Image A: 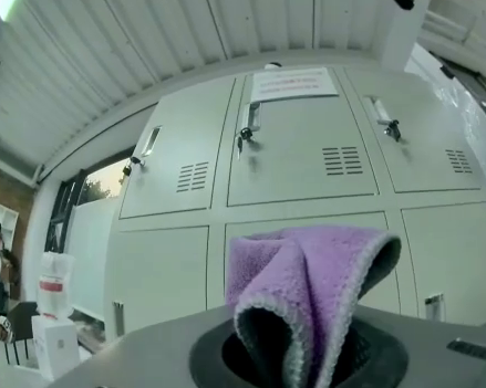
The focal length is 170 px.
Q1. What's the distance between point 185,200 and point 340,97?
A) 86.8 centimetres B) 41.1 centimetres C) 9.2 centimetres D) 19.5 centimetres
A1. B

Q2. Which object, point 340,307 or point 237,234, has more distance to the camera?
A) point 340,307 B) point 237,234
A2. B

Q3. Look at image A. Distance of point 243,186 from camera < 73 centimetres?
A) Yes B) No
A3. A

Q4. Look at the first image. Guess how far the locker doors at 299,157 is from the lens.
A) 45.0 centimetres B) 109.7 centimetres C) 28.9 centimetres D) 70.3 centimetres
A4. C

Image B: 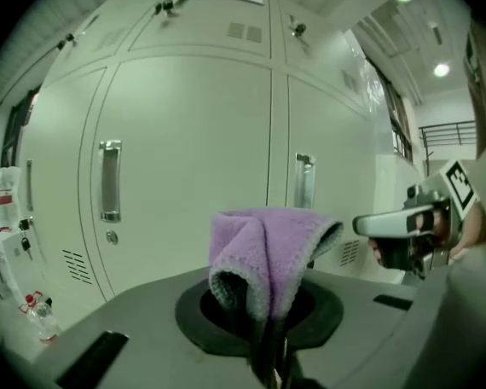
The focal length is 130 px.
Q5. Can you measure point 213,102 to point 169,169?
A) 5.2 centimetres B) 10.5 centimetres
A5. B

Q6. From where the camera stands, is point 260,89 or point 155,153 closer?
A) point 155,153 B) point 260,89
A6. A

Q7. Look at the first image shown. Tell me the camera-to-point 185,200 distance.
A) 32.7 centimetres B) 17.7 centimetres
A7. A

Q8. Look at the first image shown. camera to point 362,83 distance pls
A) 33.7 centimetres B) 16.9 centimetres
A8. A

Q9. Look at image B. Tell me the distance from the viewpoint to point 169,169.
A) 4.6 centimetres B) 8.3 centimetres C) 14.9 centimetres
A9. C

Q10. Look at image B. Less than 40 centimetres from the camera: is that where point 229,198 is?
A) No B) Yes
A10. B

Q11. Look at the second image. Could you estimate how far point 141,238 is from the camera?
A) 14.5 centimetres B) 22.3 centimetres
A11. A

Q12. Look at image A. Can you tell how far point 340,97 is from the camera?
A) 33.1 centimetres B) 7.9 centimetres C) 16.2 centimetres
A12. A

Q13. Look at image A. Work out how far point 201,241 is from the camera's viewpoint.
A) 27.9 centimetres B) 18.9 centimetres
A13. A

